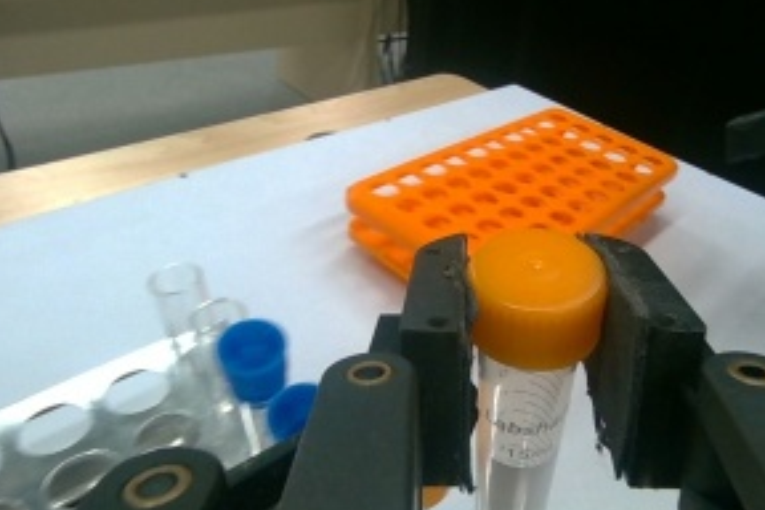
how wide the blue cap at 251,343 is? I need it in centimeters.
1.5 cm
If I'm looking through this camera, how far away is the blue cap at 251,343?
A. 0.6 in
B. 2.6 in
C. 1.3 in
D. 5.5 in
D.
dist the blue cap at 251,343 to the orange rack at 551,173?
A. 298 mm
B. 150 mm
A.
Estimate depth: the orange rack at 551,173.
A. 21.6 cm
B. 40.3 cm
B.
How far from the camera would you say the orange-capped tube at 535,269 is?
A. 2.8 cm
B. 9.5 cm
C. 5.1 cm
B.
